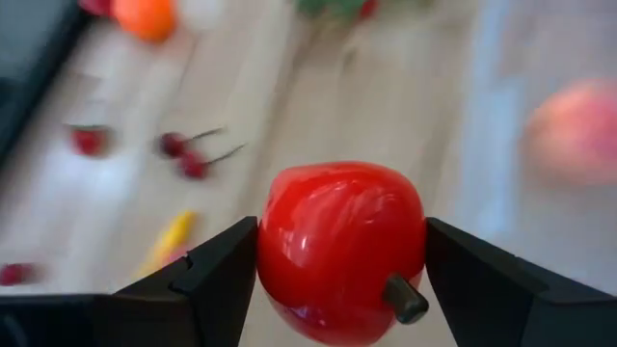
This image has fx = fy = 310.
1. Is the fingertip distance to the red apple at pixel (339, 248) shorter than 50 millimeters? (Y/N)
Y
